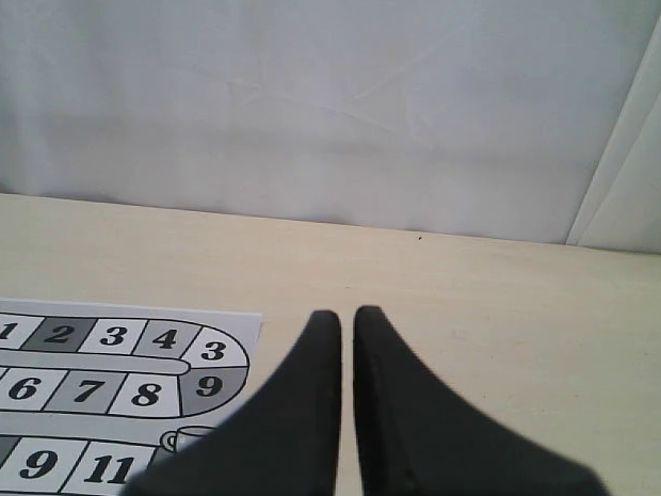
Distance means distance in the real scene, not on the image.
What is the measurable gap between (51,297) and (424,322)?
36.7 centimetres

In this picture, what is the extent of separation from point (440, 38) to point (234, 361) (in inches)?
16.98

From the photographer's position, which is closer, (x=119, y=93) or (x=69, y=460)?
(x=69, y=460)

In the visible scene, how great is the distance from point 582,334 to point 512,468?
0.536 meters

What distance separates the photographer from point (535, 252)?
69.6 cm

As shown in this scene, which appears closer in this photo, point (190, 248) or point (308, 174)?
point (190, 248)

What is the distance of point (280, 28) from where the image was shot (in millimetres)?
614

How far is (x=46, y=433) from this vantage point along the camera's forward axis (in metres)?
0.374

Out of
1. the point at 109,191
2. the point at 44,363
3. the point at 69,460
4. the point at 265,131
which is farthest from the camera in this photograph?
the point at 109,191

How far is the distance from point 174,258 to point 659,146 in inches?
23.52

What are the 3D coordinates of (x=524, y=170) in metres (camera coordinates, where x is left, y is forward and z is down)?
(-0.250, 0.682, -0.101)

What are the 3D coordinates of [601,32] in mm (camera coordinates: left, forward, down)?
(-310, 598, -246)

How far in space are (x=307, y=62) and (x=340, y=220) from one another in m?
0.215

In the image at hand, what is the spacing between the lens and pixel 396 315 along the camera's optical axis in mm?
538

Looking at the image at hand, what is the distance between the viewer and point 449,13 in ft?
1.958

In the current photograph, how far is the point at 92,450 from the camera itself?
0.364 metres

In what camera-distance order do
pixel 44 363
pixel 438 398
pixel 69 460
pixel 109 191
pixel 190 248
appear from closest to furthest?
1. pixel 438 398
2. pixel 69 460
3. pixel 44 363
4. pixel 190 248
5. pixel 109 191

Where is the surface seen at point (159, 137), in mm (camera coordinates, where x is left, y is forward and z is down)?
(225, 685, -146)

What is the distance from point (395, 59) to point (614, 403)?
427 mm

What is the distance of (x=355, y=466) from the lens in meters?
0.373

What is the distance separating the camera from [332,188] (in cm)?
70.7

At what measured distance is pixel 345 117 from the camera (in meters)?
0.661

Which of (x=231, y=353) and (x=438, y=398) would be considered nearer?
(x=438, y=398)
